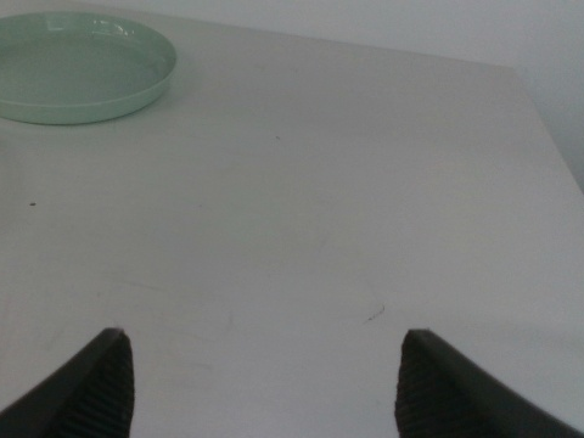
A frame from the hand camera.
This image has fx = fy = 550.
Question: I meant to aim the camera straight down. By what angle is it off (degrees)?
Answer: 52°

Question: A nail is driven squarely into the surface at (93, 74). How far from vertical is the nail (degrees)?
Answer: 1°

